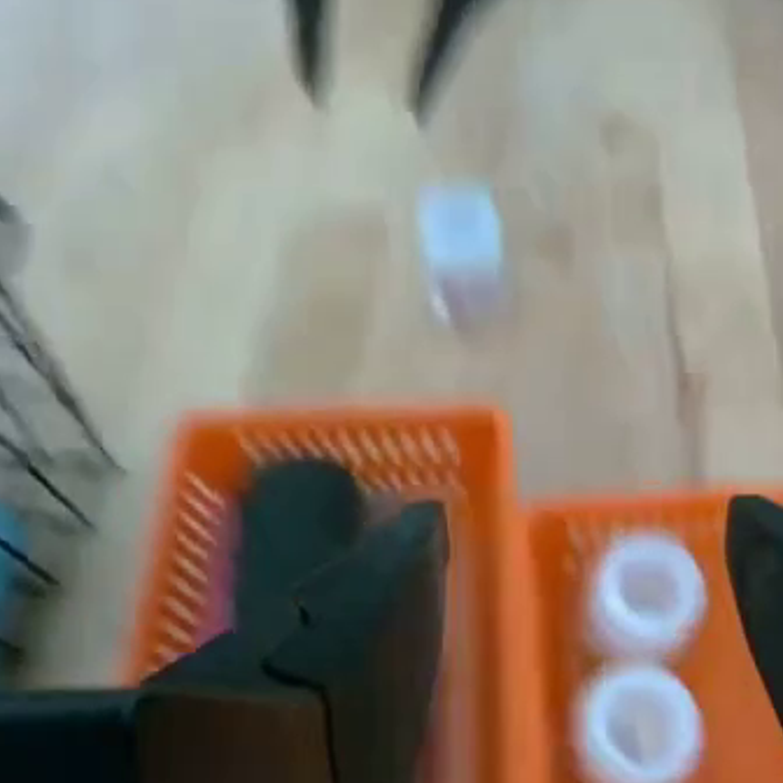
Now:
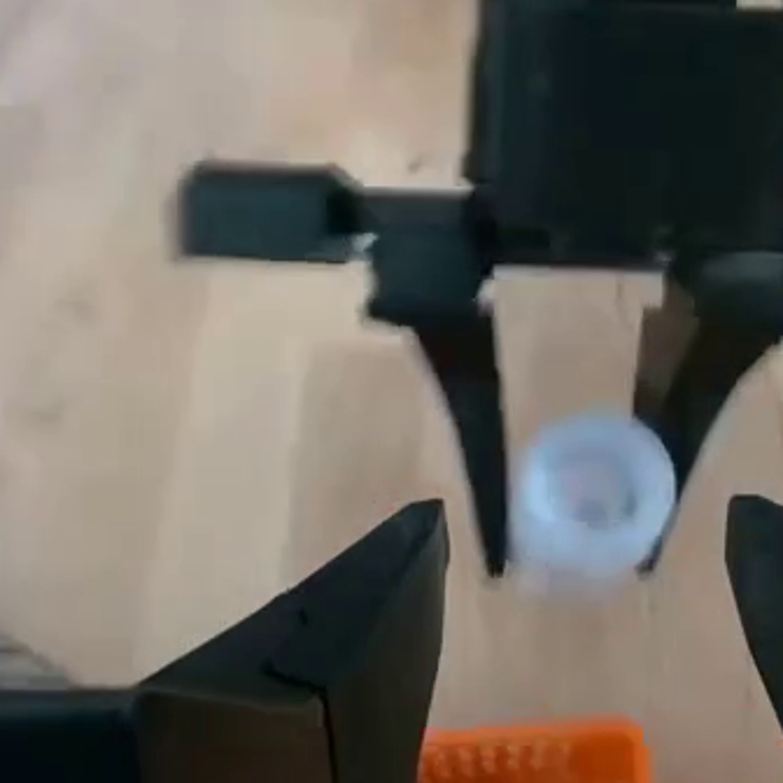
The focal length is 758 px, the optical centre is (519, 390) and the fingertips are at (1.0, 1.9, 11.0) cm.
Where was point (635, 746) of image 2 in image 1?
[499, 430]
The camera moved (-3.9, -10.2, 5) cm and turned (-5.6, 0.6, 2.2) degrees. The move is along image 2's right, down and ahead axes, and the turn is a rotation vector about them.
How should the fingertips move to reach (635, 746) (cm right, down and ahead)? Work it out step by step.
In image 1: (499, 430)
Lens distortion: small
With the camera's turn undone = (499, 430) rotated by (5.6, -0.6, -2.2) degrees = (491, 357)
Shift in y = 357 - 746 = -389 px
Pixels from centre = 357 - 390 = -33 px
Depth = (focal length * move down - pixels from centre * move ahead) / shift = (758 * (-10.2) - (-33) * 5) / (-389) = (-7731.6 - (-165)) / (-389) = -7566.6 / (-389) = 19.5 cm
Right of the camera = (x - centre x) * depth / focal length = (635 - 519) * 19.5 / 758 = 3.0 cm
Down from the camera = (y - centre y) * depth / focal length = (746 - 390) * 19.5 / 758 = 9.2 cm
Offset = (right, down, depth) - fingertips = (3.0, 9.2, 19.5) - (1.0, 1.9, 11.0) = (2.0, 7.3, 8.5) cm
Between the fingers? no
